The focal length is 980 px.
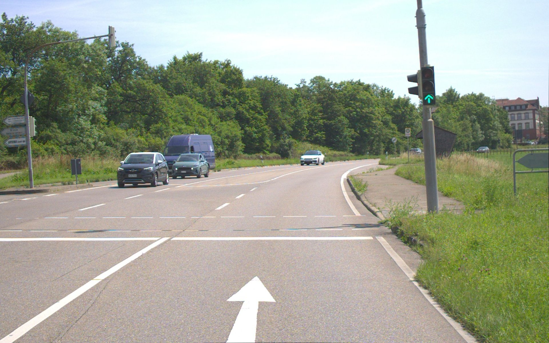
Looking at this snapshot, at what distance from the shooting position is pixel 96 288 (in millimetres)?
10892

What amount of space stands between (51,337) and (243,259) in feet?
19.3

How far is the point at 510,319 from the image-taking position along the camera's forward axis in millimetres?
7984

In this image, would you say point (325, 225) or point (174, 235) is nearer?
point (174, 235)

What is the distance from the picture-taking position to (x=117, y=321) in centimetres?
877

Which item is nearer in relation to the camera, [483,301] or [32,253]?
[483,301]

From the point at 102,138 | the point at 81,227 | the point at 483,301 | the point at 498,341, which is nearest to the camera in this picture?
the point at 498,341

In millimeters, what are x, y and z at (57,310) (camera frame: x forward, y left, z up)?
(9391, 2059, -1361)

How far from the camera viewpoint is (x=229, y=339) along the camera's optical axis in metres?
7.99

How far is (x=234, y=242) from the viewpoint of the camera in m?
16.3

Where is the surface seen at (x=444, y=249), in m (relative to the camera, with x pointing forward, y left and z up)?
(12.33, -2.16, -1.02)

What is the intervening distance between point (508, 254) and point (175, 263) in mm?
4516

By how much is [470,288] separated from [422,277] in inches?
94.1

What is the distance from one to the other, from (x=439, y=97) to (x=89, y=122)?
60.1m

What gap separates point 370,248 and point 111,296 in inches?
228

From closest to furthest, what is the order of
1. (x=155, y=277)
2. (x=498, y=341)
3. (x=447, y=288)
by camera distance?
(x=498, y=341) < (x=447, y=288) < (x=155, y=277)

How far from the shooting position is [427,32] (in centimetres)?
2072

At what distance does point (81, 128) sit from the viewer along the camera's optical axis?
256 feet

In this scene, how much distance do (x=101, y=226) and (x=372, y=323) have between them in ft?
38.5

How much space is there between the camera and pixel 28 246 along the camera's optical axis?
15647mm

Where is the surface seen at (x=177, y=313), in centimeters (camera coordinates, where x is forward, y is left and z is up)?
(920, 89, -136)

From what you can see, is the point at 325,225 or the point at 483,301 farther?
the point at 325,225

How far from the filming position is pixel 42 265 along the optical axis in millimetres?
13043
